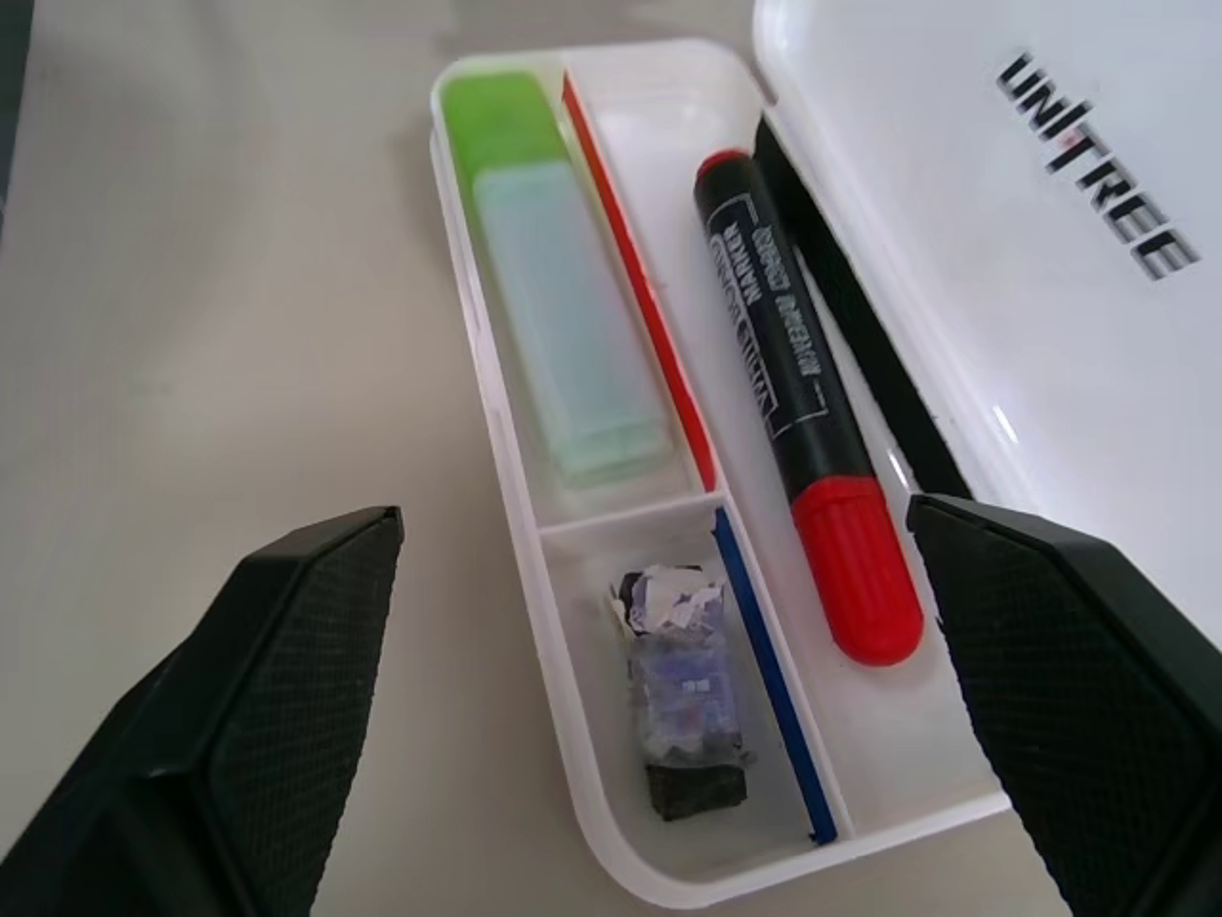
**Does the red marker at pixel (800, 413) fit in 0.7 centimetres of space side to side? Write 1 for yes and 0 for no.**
0

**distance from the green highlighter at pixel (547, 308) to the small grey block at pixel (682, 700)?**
8.4 centimetres.

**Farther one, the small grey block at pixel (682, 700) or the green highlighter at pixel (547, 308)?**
The green highlighter.

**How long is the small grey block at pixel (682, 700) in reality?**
3.9 centimetres.

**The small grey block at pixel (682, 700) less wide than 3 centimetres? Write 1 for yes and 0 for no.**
1

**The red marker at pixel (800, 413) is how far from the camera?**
14.7 centimetres.

